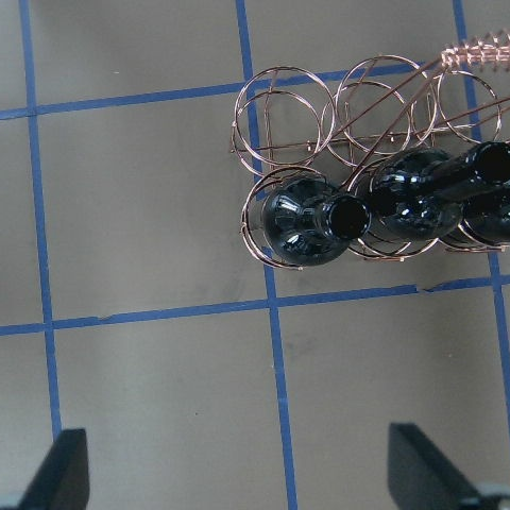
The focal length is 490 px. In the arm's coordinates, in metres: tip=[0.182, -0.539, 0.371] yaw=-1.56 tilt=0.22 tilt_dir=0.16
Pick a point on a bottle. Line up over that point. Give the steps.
Bottle: pixel (415, 193)
Where the gripper would land: (223, 344)
Gap right in the picture: about 0.139 m
Gap up in the picture: about 0.119 m
Picture right, in the arm's axes = (cos(yaw), sin(yaw)) = (cos(-1.56), sin(-1.56)) = (0.011, -1.000)
Picture up, in the arm's axes = (-sin(yaw), cos(yaw)) = (1.000, 0.011)
Move = gap right * picture right + gap up * picture up = 0.139 * (0.011, -1.000) + 0.119 * (1.000, 0.011) = (0.121, -0.138) m
Target = tip + move = (0.182, -0.539) + (0.121, -0.138) = (0.303, -0.677) m
Length of the move = sqrt(0.121^2 + (-0.138)^2) = 0.184 m
Lined up to begin with (within 0.02 m)? 0.184 >= 0.02, so no
